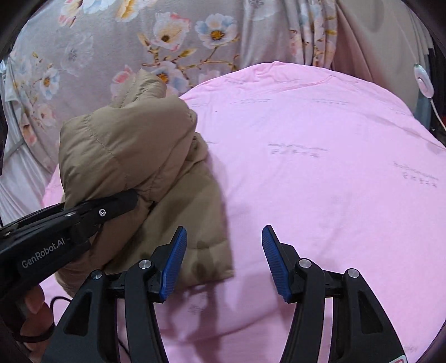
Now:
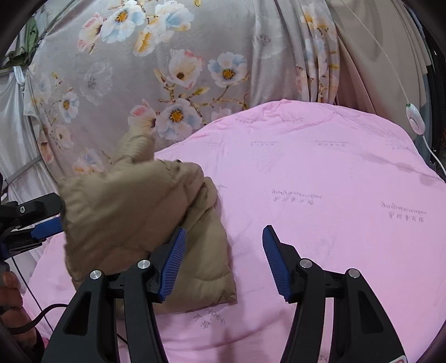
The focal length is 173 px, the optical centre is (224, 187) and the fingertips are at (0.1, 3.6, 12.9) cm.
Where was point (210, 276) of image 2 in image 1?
[204, 244]
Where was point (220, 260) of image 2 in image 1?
[214, 224]
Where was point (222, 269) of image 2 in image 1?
[217, 234]
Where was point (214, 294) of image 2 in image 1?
[209, 268]
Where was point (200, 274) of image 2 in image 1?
[194, 242]
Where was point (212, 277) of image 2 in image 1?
[206, 245]
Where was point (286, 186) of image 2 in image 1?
[284, 140]
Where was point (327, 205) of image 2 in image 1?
[333, 159]
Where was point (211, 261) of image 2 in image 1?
[205, 226]
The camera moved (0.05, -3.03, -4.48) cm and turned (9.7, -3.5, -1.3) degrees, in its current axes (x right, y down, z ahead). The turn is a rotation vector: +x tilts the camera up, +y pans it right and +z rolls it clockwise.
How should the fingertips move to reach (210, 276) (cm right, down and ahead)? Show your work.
In image 1: (204, 244)
Lens distortion: too large to triangulate
Depth by eye ~ 18.3 cm
Right of the camera ~ -1.6 cm
Down from the camera ~ 10.5 cm
Offset = (right, down, depth) - fingertips = (-1.6, 10.5, 18.3) - (0.1, 3.6, 12.9) = (-1.7, 6.9, 5.4) cm
Between the fingers? no
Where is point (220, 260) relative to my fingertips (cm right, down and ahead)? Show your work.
In image 1: (214, 224)
Lens distortion: small
With the camera's turn undone = (214, 224) rotated by (-9.7, 3.5, 1.3) degrees = (223, 256)
Disparity in y = 256 - 260 = -4 px, too small to triangulate
Depth by eye ~ 19.8 cm
Right of the camera ~ -0.5 cm
Down from the camera ~ 9.0 cm
Offset = (right, down, depth) - fingertips = (-0.5, 9.0, 19.8) - (0.1, 3.6, 12.9) = (-0.6, 5.4, 6.9) cm
Between the fingers? no
